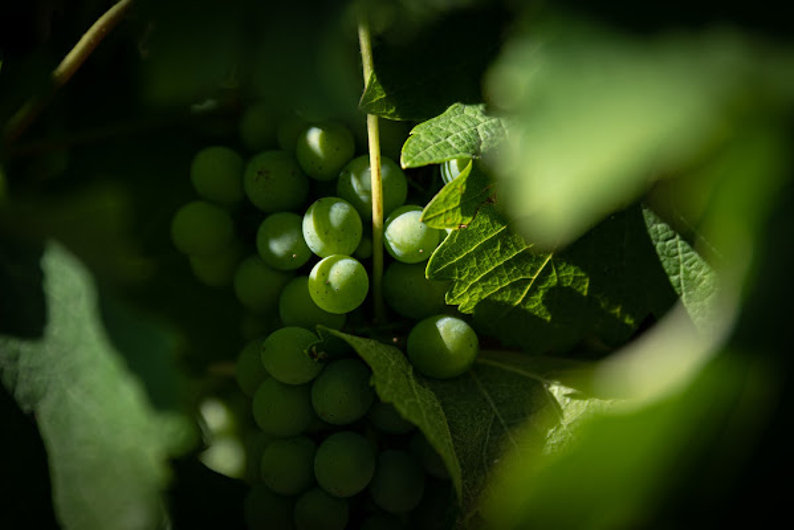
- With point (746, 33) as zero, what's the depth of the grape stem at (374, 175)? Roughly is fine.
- 6 cm more distance.
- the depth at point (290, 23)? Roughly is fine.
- Roughly 15 cm from the viewpoint.
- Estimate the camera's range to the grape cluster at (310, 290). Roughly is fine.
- 18 cm.
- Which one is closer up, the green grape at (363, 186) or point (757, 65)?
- I'd say point (757, 65).
